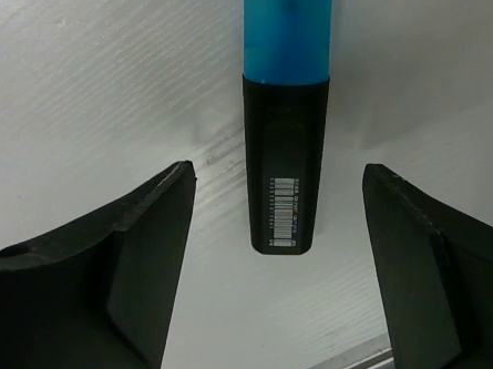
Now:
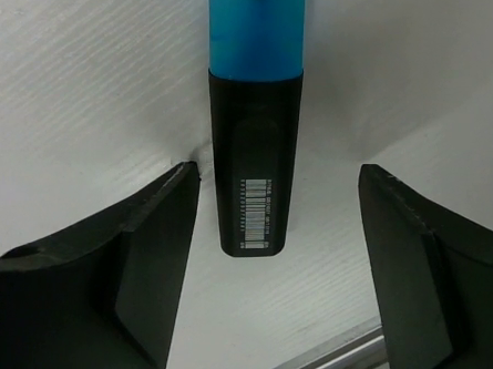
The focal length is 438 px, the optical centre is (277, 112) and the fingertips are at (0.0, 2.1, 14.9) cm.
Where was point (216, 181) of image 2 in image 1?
[248, 179]
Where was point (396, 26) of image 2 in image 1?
[418, 35]
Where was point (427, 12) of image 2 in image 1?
[448, 23]
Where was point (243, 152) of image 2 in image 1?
[272, 152]
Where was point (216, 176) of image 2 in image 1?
[248, 175]
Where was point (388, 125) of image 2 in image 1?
[413, 130]
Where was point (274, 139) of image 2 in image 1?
[301, 140]
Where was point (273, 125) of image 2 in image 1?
[300, 127]
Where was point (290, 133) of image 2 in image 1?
[317, 135]
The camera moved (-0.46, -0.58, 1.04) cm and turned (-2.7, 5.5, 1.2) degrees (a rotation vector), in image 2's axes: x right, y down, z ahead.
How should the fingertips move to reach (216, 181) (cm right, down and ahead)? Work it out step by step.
In image 1: (248, 179)
Lens distortion: small
Corrected for the turn = (248, 179) rotated by (2.7, -5.5, -1.2) degrees = (207, 160)
Disparity in y = 160 - 181 = -21 px
Pixels from centre = 160 - 112 = 48 px
Depth = (focal length × move down - pixels from centre × move ahead) / disparity = (438 × (-0.58) - 48 × 1.04) / (-21) = (-254.04 - 49.92) / (-21) = -303.96 / (-21) = 14.5 cm
Right of the camera = (x - centre x) × depth / focal length = (216 - 277) × 14.5 / 438 = -2.0 cm
Down from the camera = (y - centre y) × depth / focal length = (181 - 112) × 14.5 / 438 = 2.3 cm
From the fingertips = (right, down, depth) - fingertips = (-2.0, 2.3, 14.5) - (0.0, 2.1, 14.9) = (-2.0, 0.2, -0.4) cm
Is that point where the fingertips would close? maybe
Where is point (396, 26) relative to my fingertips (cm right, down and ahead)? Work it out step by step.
In image 1: (418, 35)
Lens distortion: small
Corrected for the turn = (418, 35) rotated by (2.7, -5.5, -1.2) degrees = (372, 13)
Disparity in x = 372 - 396 = -24 px
Pixels from centre = 372 - 277 = 95 px
Depth = (focal length × move right - pixels from centre × move ahead) / disparity = (438 × (-0.46) - 95 × 1.04) / (-24) = (-201.48 - 98.8) / (-24) = -300.28 / (-24) = 12.5 cm
Right of the camera = (x - centre x) × depth / focal length = (396 - 277) × 12.5 / 438 = 3.4 cm
Down from the camera = (y - centre y) × depth / focal length = (26 - 112) × 12.5 / 438 = -2.5 cm
From the fingertips = (right, down, depth) - fingertips = (3.4, -2.5, 12.5) - (0.0, 2.1, 14.9) = (3.4, -4.6, -2.4) cm
Is that point where the fingertips would close? no
